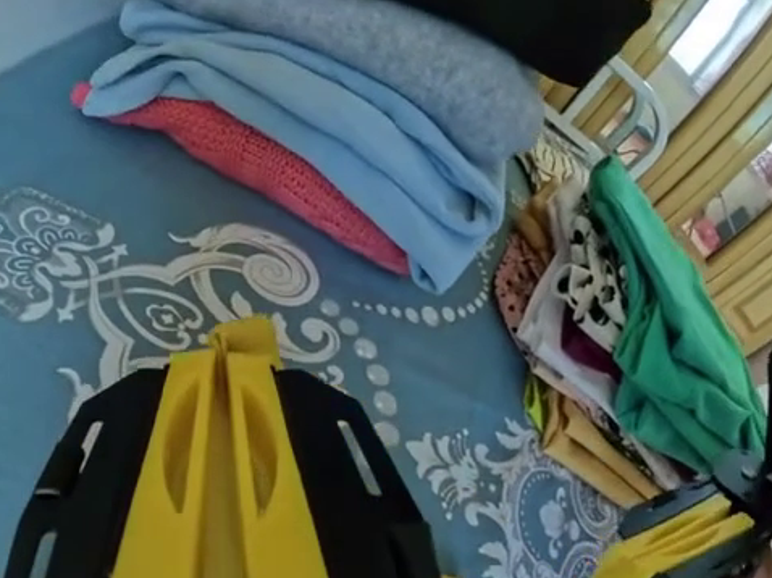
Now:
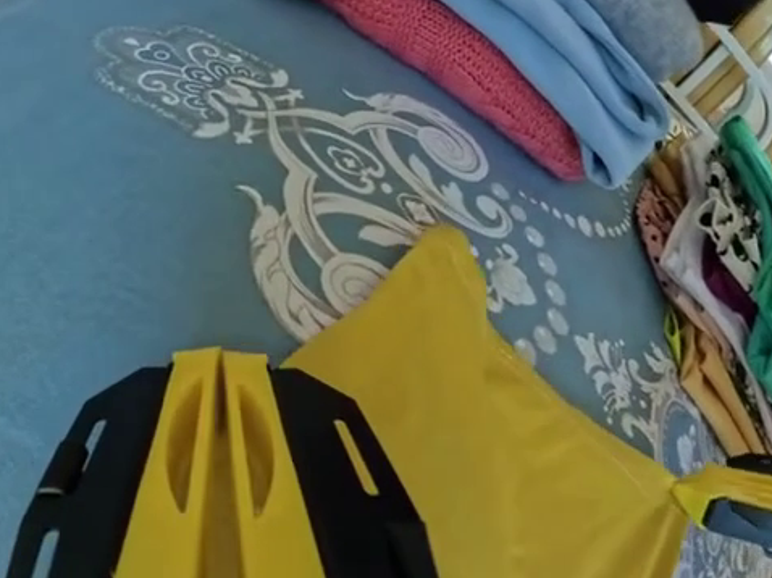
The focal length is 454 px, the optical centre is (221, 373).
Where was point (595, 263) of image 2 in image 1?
[433, 360]
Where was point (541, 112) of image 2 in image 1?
[368, 223]
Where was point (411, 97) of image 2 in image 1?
[241, 224]
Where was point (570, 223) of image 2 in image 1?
[412, 318]
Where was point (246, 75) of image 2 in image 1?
[73, 238]
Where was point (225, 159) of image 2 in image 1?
[48, 340]
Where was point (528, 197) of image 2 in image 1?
[363, 305]
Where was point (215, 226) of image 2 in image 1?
[38, 415]
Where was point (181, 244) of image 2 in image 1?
[10, 437]
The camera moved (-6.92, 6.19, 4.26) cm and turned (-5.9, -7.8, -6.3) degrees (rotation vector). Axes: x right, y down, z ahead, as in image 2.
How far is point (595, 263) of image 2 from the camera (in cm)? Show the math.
In image 1: (433, 360)
Lens distortion: too large to triangulate
Depth ≈ 28.9 cm
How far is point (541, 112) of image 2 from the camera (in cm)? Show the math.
In image 1: (368, 223)
Lens distortion: too large to triangulate
Depth ≈ 25.6 cm
